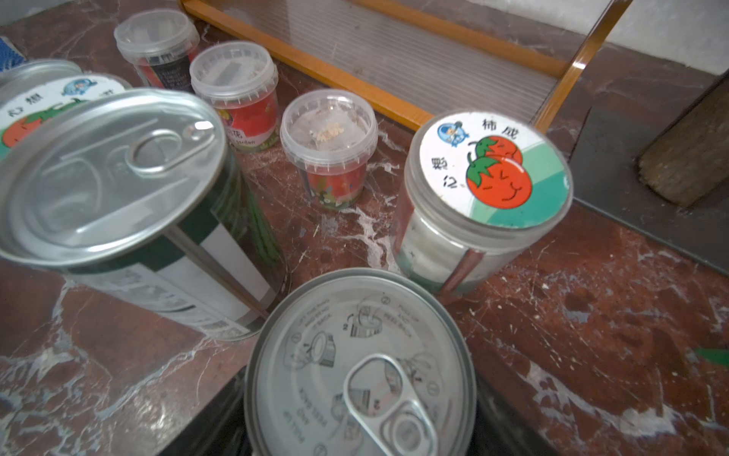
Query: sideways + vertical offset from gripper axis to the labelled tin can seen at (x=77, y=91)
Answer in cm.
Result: 17.9cm left, then 8.9cm up
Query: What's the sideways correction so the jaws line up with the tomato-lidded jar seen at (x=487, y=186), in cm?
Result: 6.5cm right
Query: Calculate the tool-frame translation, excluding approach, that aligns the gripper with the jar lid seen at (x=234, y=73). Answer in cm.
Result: 10.6cm left, then 10.1cm up
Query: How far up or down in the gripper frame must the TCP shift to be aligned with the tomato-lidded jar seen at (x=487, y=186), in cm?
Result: 4.9cm up
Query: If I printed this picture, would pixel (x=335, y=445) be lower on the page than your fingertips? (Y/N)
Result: Y
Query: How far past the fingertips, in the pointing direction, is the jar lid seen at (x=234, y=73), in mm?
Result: Approx. 187mm
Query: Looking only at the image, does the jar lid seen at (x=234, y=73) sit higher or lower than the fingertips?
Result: Higher
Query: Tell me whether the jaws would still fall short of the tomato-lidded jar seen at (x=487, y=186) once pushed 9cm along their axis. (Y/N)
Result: N
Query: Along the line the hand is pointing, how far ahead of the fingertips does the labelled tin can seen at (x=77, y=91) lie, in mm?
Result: Approx. 118mm
